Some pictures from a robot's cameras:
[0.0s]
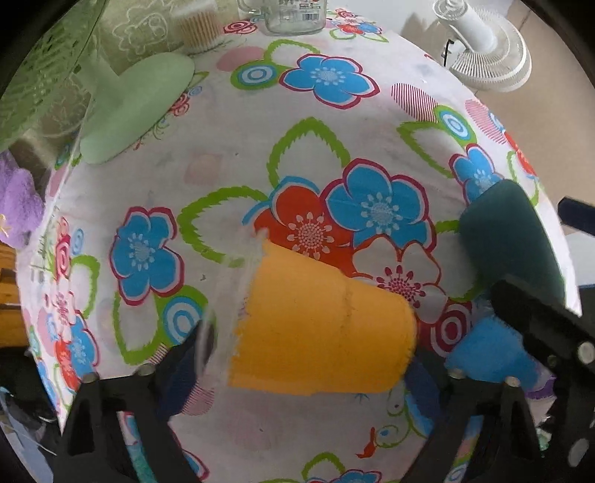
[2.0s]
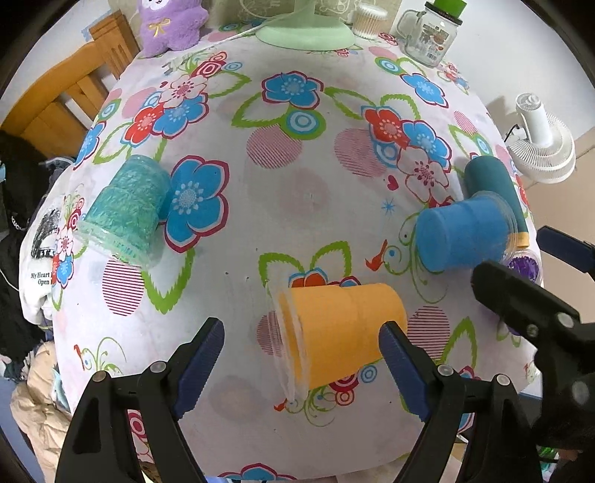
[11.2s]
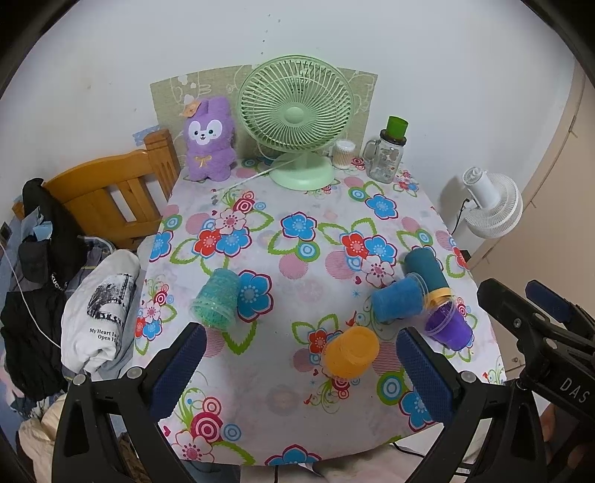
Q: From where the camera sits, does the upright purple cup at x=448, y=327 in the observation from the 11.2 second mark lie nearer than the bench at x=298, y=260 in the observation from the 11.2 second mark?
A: Yep
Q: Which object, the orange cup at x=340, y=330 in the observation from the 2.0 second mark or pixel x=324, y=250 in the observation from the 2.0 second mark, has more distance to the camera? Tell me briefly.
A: Probably pixel x=324, y=250 in the observation from the 2.0 second mark.
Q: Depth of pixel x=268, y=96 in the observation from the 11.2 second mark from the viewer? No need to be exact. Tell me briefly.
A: Maybe 32 cm.
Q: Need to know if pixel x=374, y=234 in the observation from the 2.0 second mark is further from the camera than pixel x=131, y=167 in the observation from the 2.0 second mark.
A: Yep
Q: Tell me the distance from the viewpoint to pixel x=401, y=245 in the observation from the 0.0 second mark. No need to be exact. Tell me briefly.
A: Close to 14 cm.
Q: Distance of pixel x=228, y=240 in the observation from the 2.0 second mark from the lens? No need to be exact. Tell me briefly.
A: Estimated at 18 cm.
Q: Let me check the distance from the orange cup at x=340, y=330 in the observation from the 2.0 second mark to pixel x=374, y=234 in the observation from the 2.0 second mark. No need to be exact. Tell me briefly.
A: Estimated: 11 cm.
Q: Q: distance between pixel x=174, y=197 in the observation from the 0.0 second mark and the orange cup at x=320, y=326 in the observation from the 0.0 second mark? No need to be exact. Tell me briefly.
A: roughly 14 cm
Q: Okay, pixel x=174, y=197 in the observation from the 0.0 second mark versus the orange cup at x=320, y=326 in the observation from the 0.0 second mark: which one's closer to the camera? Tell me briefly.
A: The orange cup at x=320, y=326 in the observation from the 0.0 second mark is nearer.
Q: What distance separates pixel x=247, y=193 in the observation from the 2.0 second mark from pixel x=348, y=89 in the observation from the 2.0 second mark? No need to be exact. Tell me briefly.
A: I'd say 19 cm.
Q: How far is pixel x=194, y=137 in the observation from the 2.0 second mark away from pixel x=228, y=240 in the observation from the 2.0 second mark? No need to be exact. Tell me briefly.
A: Looks like 13 cm.
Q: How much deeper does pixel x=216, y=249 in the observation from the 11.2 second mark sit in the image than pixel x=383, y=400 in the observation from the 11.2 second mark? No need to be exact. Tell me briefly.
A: Pixel x=216, y=249 in the observation from the 11.2 second mark is farther by 14 cm.
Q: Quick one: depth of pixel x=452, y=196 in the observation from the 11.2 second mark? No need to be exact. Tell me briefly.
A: Maybe 85 cm.
